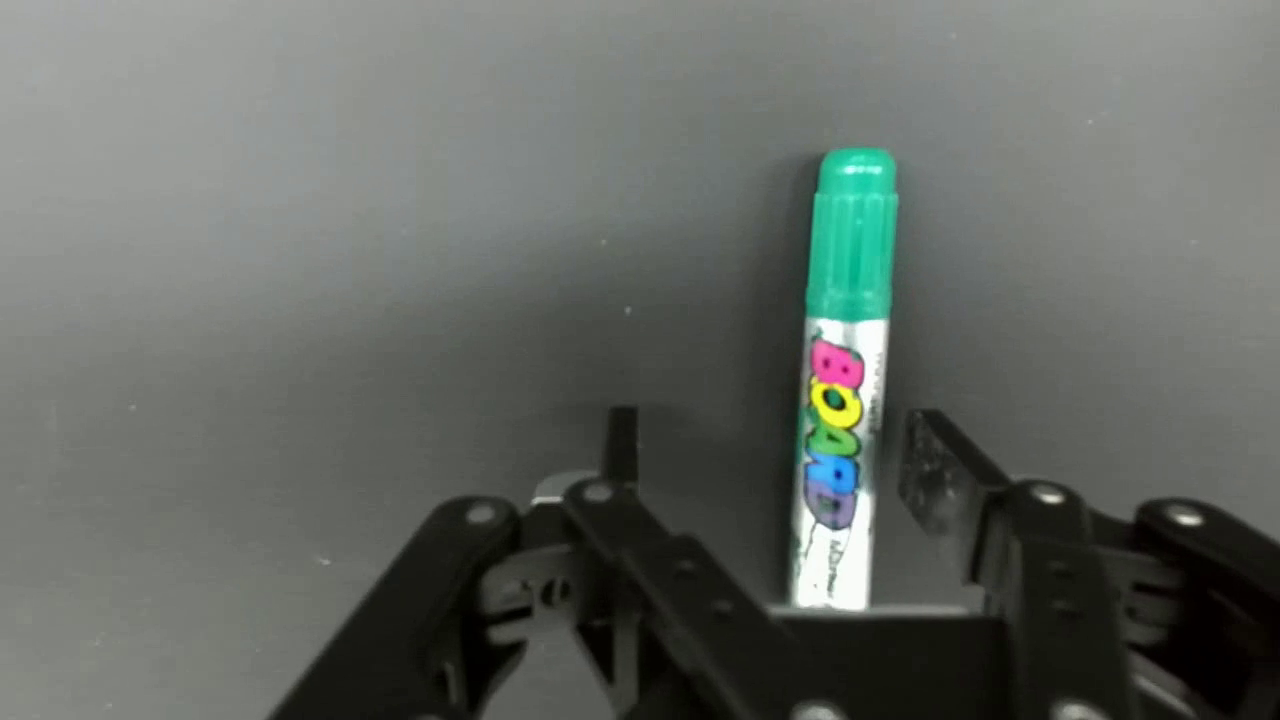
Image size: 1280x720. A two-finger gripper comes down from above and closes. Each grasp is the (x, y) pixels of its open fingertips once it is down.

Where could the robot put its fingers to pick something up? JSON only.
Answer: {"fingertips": [[749, 381], [919, 382]]}

